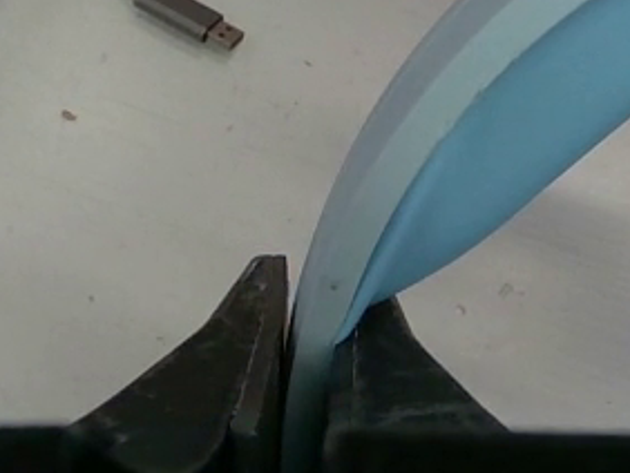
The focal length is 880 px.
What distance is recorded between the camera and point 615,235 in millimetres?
355

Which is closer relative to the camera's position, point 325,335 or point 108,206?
point 325,335

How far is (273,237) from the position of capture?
0.369 m

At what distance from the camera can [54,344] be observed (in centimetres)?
37.6

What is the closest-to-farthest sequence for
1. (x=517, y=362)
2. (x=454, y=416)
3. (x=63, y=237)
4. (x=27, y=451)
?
(x=27, y=451) → (x=454, y=416) → (x=517, y=362) → (x=63, y=237)

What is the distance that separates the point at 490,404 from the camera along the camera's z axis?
13.98 inches

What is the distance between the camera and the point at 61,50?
385 millimetres

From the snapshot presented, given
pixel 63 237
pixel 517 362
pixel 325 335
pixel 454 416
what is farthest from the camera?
pixel 63 237

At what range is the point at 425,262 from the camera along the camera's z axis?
0.112 meters

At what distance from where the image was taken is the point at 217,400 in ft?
0.293

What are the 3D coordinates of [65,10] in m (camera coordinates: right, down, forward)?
(-0.110, -0.100, 0.386)

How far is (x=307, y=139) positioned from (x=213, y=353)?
0.898ft

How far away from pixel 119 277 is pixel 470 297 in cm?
14.7

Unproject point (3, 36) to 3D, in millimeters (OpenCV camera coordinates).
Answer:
(-137, -88, 388)

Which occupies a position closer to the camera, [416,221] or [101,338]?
[416,221]

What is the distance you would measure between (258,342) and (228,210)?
26.9 cm

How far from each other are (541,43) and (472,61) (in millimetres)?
11

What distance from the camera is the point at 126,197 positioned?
1.237 ft

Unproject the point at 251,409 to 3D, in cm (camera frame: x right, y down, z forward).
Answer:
(-0.6, 1.7, 8.7)

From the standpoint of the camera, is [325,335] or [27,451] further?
[325,335]

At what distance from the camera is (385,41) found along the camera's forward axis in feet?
1.216

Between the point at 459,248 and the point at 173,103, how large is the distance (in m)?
0.282
